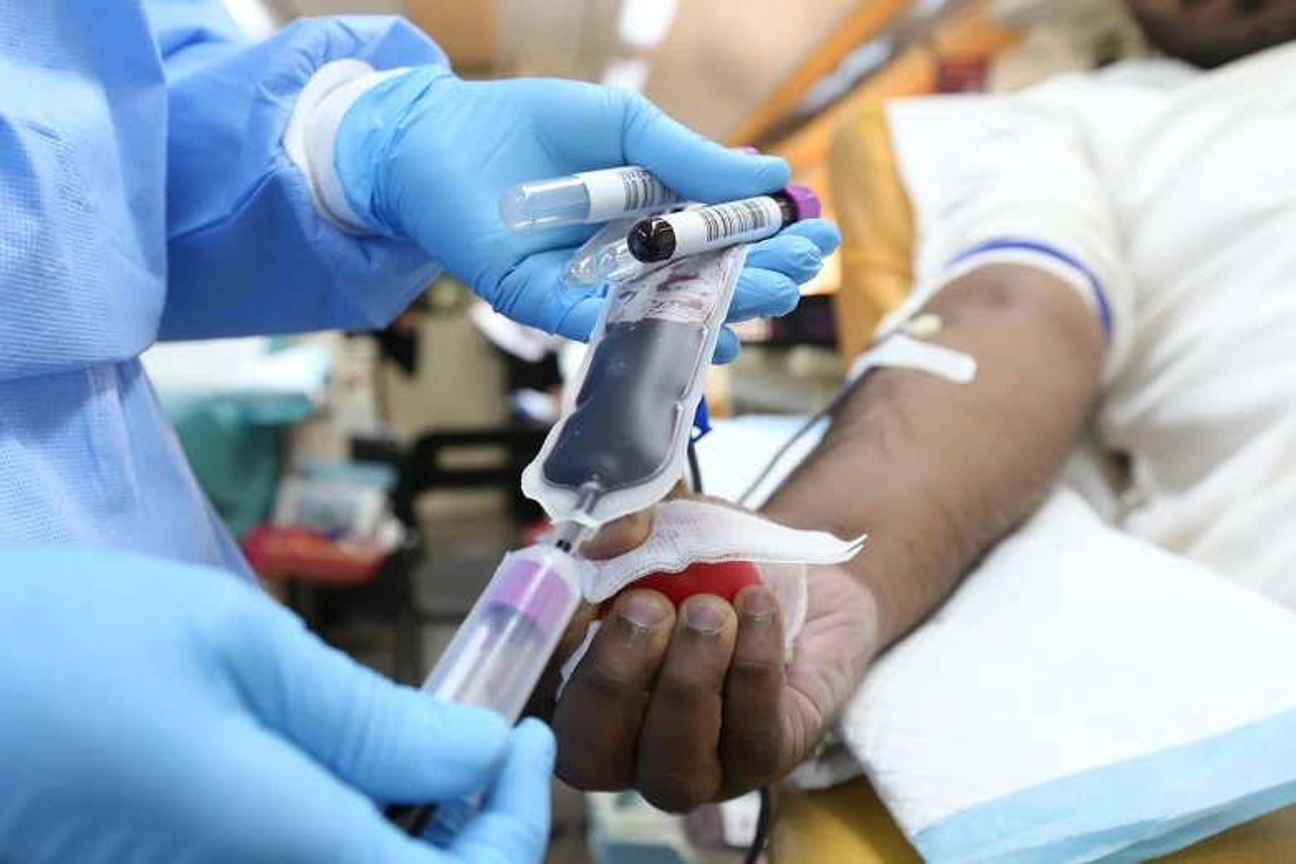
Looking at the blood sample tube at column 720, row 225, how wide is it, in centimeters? 1.5
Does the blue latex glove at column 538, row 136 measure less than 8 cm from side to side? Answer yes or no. No.
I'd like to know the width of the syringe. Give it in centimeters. 2.7
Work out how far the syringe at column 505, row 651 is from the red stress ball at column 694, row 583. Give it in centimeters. 8.2
